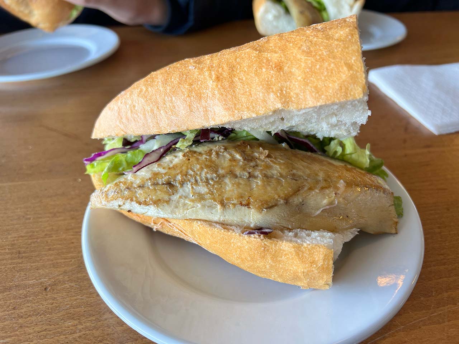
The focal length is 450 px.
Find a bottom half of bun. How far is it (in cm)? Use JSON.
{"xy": [258, 250], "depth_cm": 25.3}
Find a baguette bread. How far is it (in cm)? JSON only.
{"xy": [252, 89], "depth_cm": 25.1}
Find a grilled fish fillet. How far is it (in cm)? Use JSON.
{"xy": [256, 189], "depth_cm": 26.4}
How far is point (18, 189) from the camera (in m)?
0.350
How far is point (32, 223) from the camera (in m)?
0.318
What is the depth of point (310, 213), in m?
0.268
